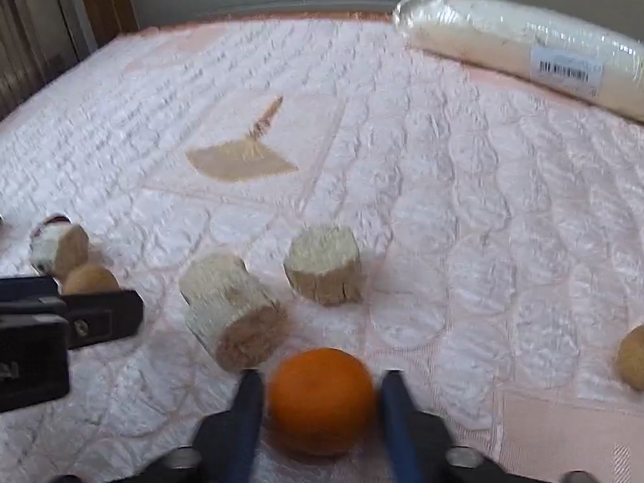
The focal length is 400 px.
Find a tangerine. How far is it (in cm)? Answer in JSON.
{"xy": [321, 398], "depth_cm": 10.3}
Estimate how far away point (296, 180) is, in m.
0.20
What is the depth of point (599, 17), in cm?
38.1
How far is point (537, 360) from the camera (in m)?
0.13
